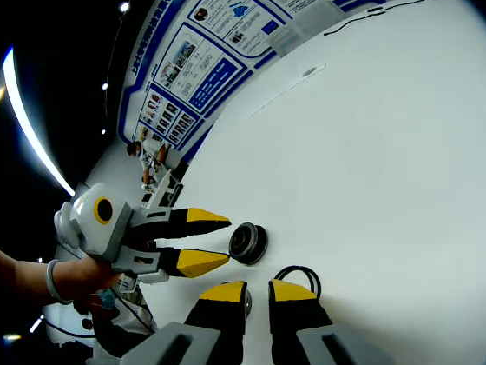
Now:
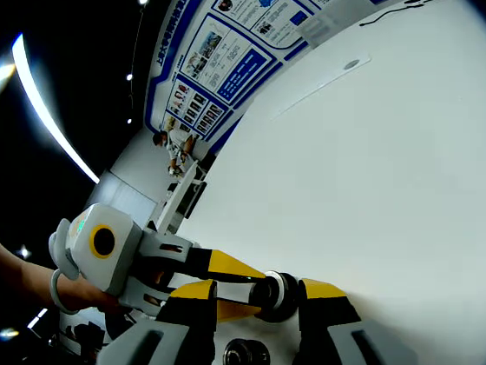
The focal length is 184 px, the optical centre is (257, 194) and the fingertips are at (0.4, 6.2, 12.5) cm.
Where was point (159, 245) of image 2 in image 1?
[146, 215]
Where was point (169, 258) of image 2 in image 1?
[155, 221]
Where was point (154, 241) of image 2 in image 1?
[142, 213]
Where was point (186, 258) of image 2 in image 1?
[169, 217]
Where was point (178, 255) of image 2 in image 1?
[162, 218]
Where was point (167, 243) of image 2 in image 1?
[152, 213]
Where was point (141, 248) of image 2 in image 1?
[131, 221]
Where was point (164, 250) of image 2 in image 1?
[150, 217]
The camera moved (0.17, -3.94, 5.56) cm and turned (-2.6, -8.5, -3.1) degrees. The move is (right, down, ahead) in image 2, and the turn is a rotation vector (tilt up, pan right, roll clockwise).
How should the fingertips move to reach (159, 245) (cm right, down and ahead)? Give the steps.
In image 1: (146, 215)
Lens distortion: too large to triangulate
Depth ≈ 14.9 cm
Right of the camera ≈ -9.1 cm
Down from the camera ≈ 4.7 cm
Offset = (right, down, depth) - fingertips = (-9.1, 4.7, 14.9) - (0.4, 6.2, 12.5) = (-9.5, -1.5, 2.4) cm
Between the fingers? no
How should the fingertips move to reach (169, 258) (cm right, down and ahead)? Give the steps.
In image 1: (155, 221)
Lens distortion: too large to triangulate
Depth ≈ 14.1 cm
Right of the camera ≈ -7.7 cm
Down from the camera ≈ 5.5 cm
Offset = (right, down, depth) - fingertips = (-7.7, 5.5, 14.1) - (0.4, 6.2, 12.5) = (-8.1, -0.7, 1.6) cm
Between the fingers? no
